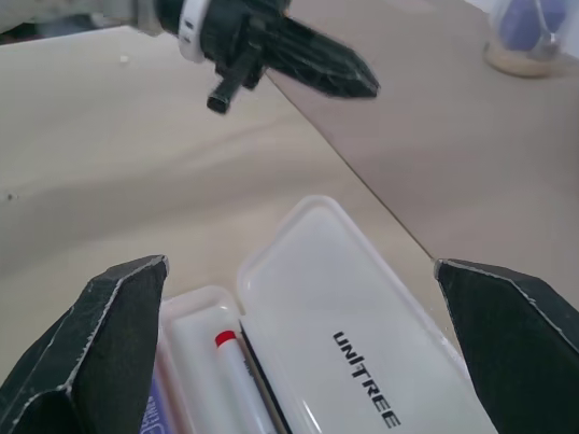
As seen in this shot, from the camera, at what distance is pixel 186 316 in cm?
26.8

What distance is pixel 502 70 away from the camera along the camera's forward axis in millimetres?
520

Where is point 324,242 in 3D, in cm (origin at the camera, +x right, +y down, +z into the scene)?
(2.0, 1.5, 24.6)

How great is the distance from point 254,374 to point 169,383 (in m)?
0.049

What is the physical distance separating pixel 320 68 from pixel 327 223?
0.291 feet

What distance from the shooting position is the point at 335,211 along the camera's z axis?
24.8 cm

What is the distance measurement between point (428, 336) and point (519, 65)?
0.438 meters

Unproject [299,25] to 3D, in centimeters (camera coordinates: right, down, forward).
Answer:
(0.6, -11.2, 24.9)

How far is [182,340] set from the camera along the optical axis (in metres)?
0.257

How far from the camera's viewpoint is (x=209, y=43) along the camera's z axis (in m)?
0.248

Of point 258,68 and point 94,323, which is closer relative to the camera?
point 94,323

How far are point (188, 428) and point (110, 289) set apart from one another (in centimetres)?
18.6

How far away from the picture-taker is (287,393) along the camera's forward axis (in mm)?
230

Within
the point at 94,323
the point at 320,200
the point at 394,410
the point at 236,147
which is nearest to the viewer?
the point at 94,323

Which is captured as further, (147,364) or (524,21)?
(524,21)

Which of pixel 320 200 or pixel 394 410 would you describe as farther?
pixel 320 200

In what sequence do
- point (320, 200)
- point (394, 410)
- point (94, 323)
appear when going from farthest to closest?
point (320, 200) > point (394, 410) > point (94, 323)

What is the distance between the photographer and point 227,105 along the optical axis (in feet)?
0.794

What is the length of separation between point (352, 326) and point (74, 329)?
17.7cm

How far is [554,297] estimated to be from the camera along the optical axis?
73 mm

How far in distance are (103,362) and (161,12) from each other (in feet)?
0.794

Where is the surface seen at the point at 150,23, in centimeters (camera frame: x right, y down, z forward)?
(-8.6, -11.9, 25.8)

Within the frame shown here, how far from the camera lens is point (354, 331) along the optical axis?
221mm
